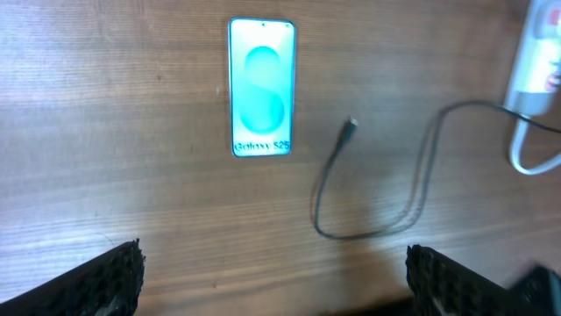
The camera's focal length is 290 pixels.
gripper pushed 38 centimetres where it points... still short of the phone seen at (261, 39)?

No.

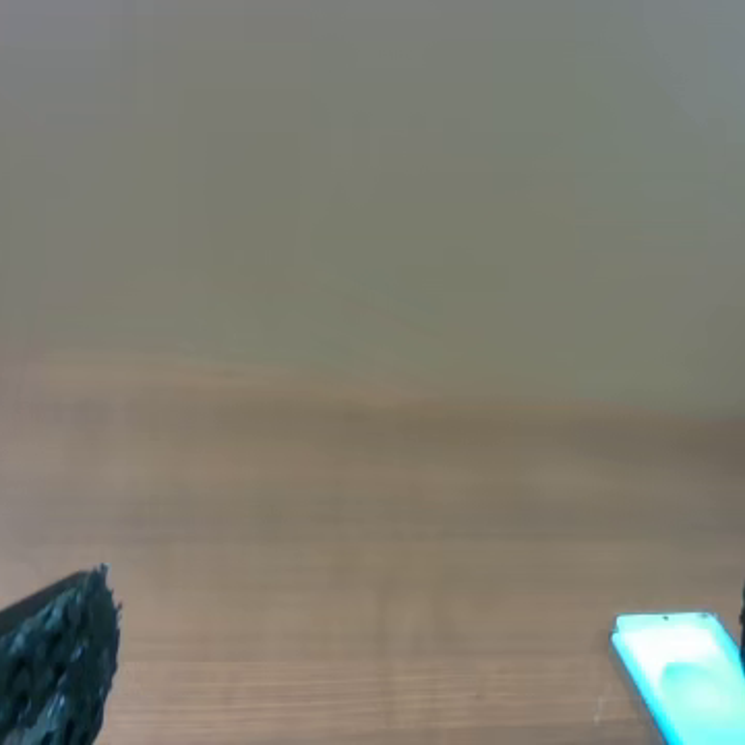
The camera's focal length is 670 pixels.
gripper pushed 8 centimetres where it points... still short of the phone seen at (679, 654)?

Yes.

